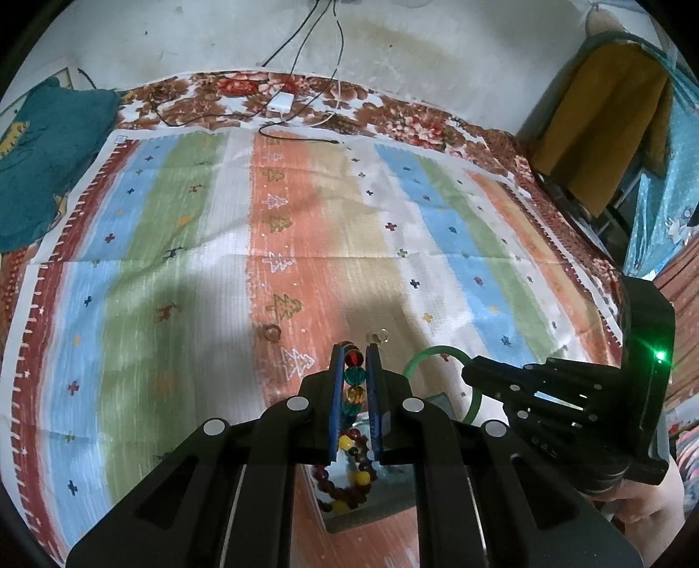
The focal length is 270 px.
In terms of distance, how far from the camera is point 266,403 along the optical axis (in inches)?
9.05

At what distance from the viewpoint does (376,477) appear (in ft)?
0.69

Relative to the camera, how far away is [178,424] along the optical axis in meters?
0.18

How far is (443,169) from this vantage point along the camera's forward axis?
695 mm

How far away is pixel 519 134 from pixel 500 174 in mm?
504

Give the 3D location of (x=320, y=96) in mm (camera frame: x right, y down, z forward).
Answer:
(-110, -616, 699)

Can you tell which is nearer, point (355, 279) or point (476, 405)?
point (476, 405)

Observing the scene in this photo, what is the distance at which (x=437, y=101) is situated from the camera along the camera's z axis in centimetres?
87.9

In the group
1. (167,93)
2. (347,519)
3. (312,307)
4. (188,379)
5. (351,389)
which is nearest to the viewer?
(351,389)

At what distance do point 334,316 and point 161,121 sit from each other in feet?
2.22

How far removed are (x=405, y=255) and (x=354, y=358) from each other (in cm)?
31.8

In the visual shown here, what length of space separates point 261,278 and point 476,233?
17.54 inches

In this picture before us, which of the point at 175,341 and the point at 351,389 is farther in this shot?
the point at 175,341

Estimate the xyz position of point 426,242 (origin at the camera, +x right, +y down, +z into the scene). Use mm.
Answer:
(123, -80, 445)

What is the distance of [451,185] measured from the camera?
647 mm

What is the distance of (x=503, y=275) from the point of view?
1.567 feet

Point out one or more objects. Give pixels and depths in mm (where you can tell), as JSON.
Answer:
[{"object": "teal cushion", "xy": [39, 152]}, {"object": "striped cloth", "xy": [175, 261], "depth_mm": 273}, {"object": "orange garment", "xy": [603, 126]}, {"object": "multicoloured bead bracelet", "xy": [354, 380]}]

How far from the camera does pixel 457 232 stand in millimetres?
500
